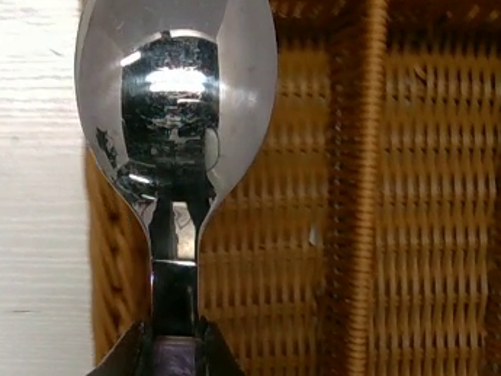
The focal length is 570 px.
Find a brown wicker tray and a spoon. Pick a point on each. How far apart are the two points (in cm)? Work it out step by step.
Brown wicker tray: at (434, 256), depth ≈ 27.6 cm
Spoon: at (176, 52), depth ≈ 12.4 cm
Difference across the image ≈ 12.6 cm
Depth difference = 27.6 − 12.4 = 15.2 cm
Total distance = √(difference across the image² + depth difference²) = √(12.6² + 15.2²) = 19.7 cm
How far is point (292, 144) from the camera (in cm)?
26.2
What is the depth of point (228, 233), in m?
0.266
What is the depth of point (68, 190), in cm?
26.4
